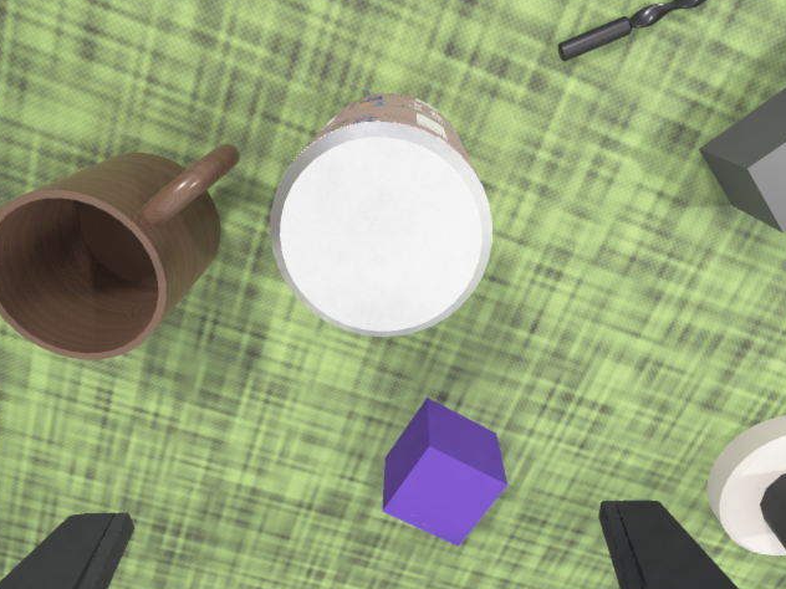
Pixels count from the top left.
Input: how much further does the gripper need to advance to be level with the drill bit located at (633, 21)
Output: ~23.1 centimetres
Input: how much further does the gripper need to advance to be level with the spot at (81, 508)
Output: ~19.7 centimetres
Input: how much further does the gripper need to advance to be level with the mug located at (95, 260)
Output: ~21.4 centimetres
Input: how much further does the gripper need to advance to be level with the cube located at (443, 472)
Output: ~16.0 centimetres
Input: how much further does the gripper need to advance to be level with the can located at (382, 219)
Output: ~12.0 centimetres
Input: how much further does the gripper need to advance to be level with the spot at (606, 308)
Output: ~21.8 centimetres
